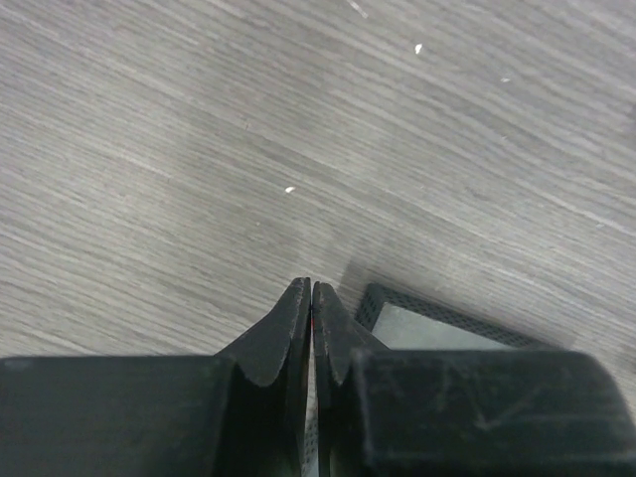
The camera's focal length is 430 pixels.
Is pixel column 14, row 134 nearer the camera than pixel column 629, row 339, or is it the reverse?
pixel column 14, row 134
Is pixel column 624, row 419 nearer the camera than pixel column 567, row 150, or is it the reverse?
pixel column 624, row 419
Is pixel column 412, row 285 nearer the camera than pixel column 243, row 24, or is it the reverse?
pixel column 243, row 24
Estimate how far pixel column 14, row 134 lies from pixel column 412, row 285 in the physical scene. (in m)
0.167 m
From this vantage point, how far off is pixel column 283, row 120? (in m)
0.165 m
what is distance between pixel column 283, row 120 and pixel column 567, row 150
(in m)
0.115 m
